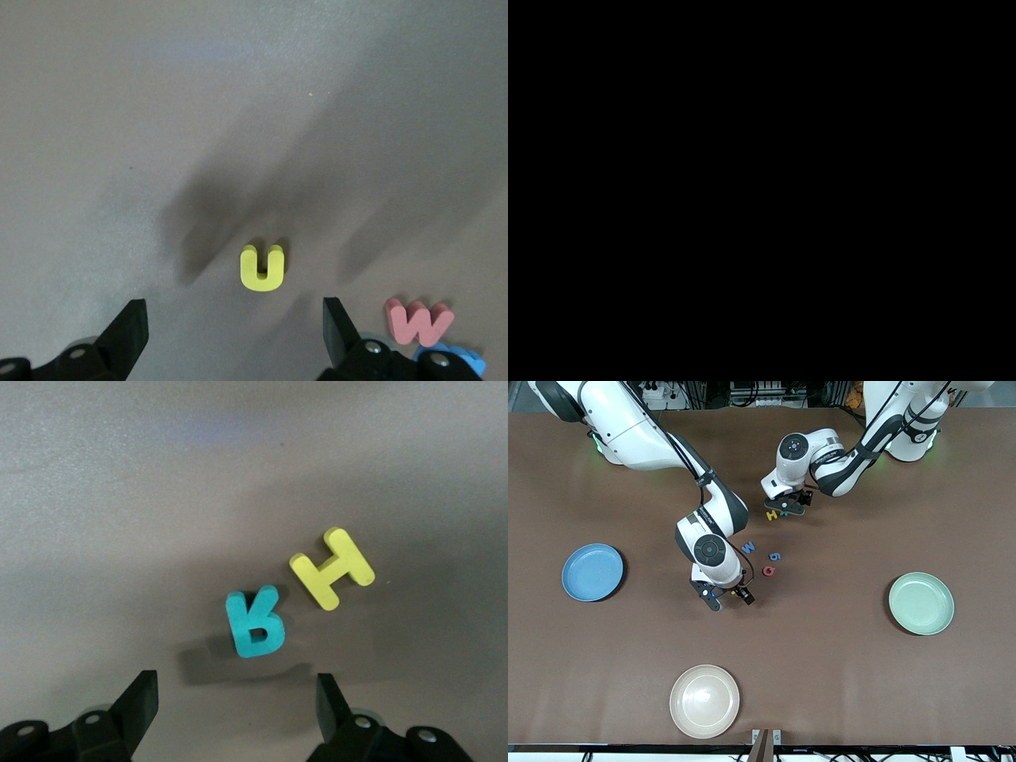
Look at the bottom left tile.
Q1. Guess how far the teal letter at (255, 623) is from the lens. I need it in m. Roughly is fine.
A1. 0.15 m

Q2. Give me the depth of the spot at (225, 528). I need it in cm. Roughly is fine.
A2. 14 cm

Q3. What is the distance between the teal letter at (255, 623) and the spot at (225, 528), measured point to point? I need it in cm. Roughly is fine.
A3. 5 cm

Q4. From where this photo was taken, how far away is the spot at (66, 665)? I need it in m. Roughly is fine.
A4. 0.16 m

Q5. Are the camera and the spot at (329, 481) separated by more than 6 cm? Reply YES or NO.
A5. YES

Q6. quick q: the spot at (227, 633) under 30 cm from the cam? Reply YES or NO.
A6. YES

